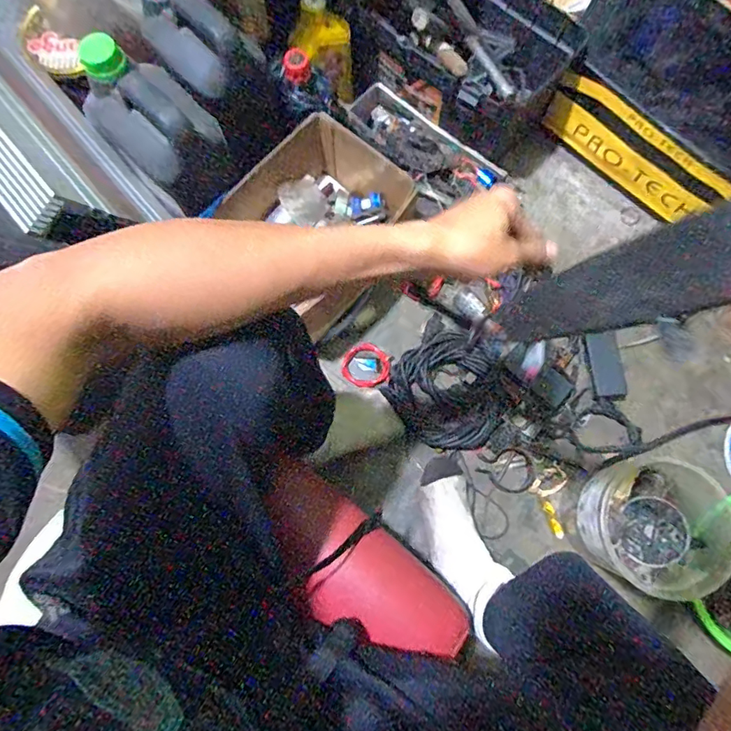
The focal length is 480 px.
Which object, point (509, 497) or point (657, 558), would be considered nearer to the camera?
point (657, 558)

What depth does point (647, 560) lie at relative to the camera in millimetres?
643

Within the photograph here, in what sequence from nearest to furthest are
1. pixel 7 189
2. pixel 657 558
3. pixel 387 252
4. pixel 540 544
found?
pixel 387 252
pixel 7 189
pixel 657 558
pixel 540 544

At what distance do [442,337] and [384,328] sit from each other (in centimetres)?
10.5

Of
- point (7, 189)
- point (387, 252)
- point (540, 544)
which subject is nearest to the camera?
point (387, 252)

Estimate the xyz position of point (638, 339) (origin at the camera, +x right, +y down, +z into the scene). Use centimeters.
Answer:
(46.0, -4.3, 81.2)

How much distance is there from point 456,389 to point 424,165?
0.388 metres

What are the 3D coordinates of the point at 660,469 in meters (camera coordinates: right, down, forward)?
(0.413, 0.145, 0.674)

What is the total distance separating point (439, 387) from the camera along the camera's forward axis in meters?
0.802

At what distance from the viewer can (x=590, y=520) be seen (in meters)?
0.661

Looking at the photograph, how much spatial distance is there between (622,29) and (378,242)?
653 mm

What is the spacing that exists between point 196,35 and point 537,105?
1.848ft

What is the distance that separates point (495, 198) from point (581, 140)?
0.643 meters

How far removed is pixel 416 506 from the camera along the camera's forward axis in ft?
2.560

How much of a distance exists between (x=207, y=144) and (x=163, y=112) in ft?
0.218

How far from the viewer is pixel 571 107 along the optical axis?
33.58 inches

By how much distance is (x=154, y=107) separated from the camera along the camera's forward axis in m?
0.596

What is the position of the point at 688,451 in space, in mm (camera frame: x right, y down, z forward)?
(505, 135, 754)

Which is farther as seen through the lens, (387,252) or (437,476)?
(437,476)

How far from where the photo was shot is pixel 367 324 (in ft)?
2.766

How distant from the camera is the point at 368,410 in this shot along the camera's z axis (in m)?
0.779

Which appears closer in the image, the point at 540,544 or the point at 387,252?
the point at 387,252

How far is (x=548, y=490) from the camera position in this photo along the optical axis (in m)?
0.767
